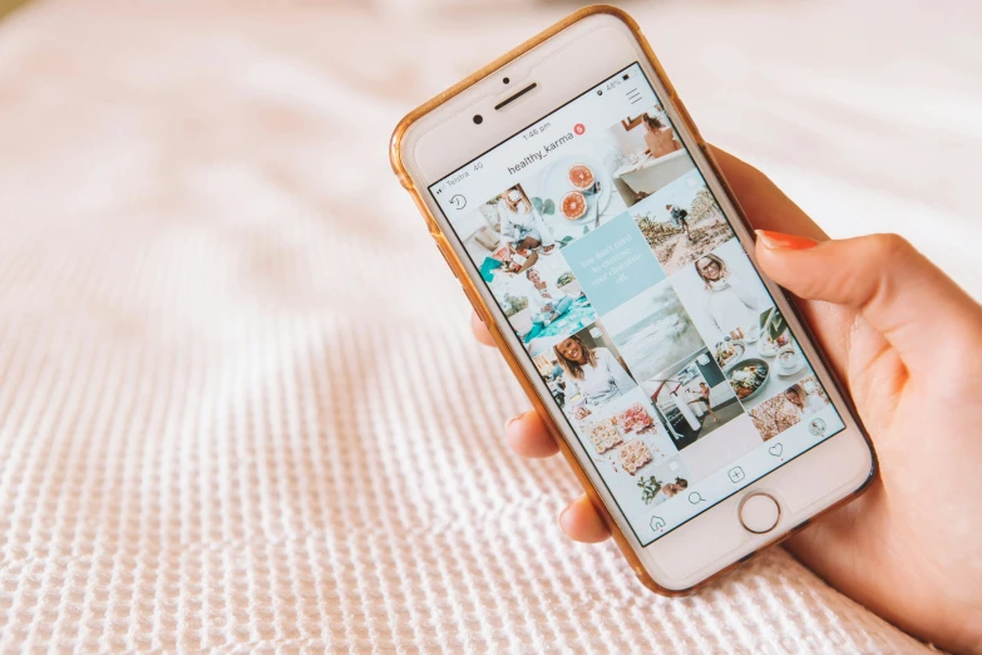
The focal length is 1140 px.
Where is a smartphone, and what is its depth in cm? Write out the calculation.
Pixel: (631, 298)
Edges: (496, 62), (771, 543)
Span in pixels = √((771 − 496)² + (543 − 62)²) = 554 px
Physical span ≈ 13.9 cm
Depth = focal length × physical span / span in pixels = 1140 × 13.9 / 554 = 28.6 cm
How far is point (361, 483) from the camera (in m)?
0.309
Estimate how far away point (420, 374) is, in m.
0.344
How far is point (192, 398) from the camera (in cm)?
33.4
